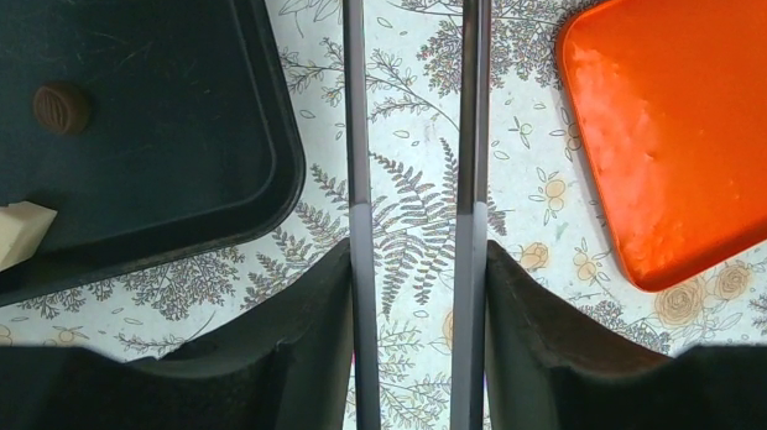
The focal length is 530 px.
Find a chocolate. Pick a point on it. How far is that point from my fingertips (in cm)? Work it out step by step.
Where the fingertips would meet: at (420, 249), depth: about 14.9 cm
Chocolate: at (59, 101), depth: about 23.9 cm
Ahead = object depth - fingertip depth = 23.9 - 14.9 = 9.0 cm
Right of the fingertips: about -16.5 cm
Down from the fingertips: about -5.5 cm
Total distance = sqrt(ahead^2 + right^2 + down^2) = sqrt(9.0^2 + (-16.5)^2 + (-5.5)^2) = 19.6 cm
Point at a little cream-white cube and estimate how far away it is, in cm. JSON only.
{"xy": [19, 220], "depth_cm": 23.7}
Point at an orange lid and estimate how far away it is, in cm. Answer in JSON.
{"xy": [704, 62], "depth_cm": 32.1}
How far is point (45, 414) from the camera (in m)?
0.032
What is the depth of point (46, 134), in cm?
25.3
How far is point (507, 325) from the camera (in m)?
0.096
